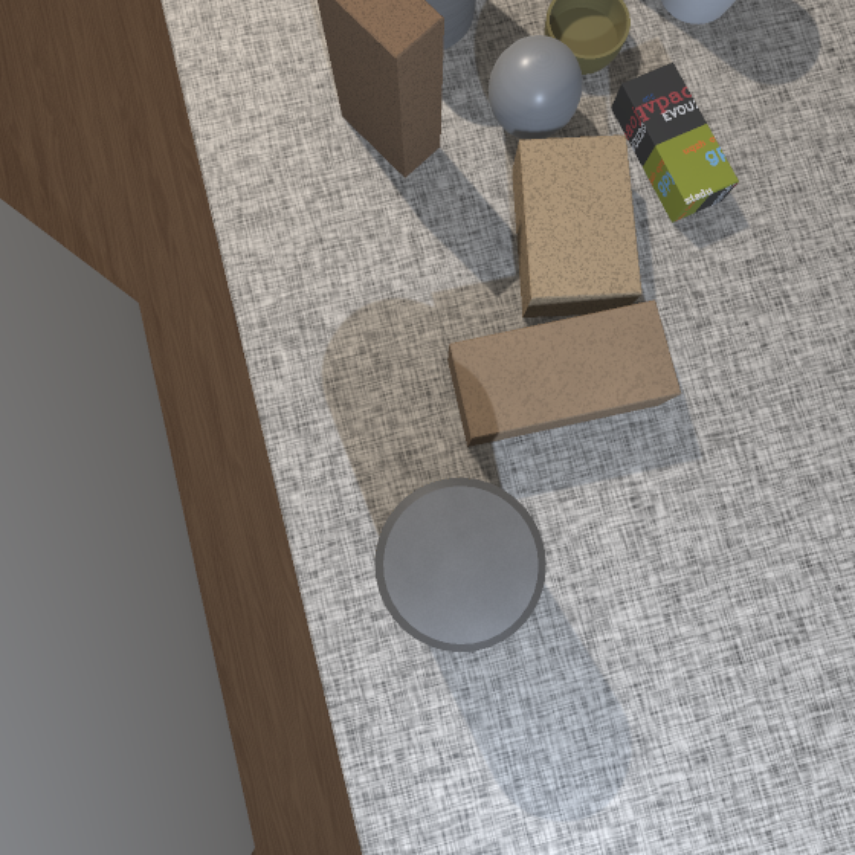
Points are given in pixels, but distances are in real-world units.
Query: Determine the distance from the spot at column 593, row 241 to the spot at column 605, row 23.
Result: Approx. 0.17 m
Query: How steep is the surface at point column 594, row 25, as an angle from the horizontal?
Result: Approx. 0°
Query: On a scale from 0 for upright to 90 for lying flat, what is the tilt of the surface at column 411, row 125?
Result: Approx. 0°
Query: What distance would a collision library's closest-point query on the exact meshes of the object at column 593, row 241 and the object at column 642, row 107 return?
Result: Approx. 0.02 m
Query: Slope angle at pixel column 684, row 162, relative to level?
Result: Approx. 0°
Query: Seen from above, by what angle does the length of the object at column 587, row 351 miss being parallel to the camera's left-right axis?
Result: Approx. 12°
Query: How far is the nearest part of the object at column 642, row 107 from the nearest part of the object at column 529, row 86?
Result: Approx. 0.03 m
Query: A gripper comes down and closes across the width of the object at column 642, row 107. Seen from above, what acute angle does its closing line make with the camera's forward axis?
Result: Approx. 66°
